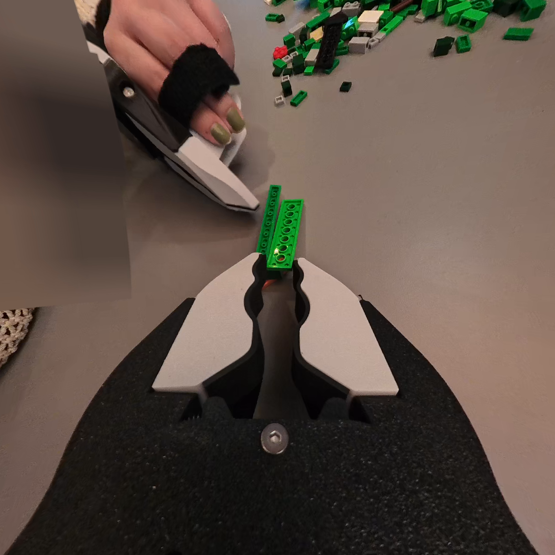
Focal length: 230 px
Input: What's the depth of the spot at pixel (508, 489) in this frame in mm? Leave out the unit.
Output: 99
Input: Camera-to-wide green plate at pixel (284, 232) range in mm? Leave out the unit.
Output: 155
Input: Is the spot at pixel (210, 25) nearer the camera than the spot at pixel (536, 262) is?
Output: No
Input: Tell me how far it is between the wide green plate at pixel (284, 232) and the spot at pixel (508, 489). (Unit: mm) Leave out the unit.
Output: 161
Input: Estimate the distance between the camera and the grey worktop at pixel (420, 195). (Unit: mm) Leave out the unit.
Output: 154
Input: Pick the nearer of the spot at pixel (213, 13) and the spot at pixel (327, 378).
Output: spot at pixel (327, 378)
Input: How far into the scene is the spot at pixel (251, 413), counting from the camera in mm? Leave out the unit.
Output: 134
